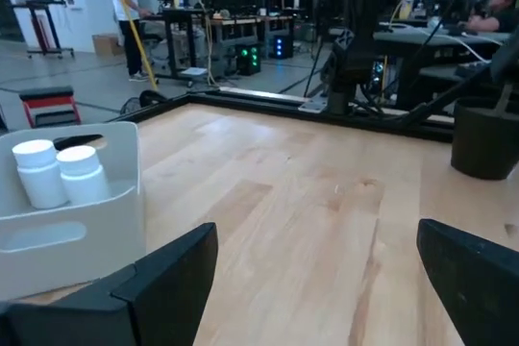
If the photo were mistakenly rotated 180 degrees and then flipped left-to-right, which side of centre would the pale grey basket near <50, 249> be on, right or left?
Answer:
Left
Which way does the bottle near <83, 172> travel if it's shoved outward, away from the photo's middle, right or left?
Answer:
Left
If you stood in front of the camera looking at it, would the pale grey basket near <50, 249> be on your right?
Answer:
Yes
